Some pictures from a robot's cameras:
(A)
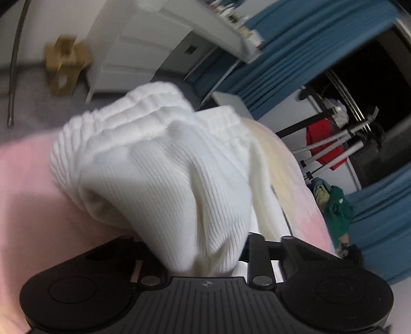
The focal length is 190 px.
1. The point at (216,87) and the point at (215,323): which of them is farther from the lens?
the point at (216,87)
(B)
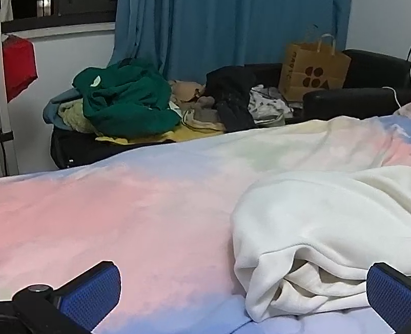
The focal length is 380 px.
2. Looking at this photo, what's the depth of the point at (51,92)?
about 5.5 feet
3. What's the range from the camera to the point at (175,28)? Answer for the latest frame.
about 5.8 feet
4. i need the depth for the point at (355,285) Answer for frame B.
about 1.4 feet
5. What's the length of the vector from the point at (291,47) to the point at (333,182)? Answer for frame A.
about 4.3 feet
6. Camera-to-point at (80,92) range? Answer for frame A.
about 3.1 feet
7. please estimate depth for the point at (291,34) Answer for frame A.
about 4.2 feet
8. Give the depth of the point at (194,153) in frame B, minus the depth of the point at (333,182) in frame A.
-2.4 feet
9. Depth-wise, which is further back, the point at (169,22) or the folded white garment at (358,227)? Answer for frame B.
the point at (169,22)
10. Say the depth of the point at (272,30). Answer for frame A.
about 4.4 feet
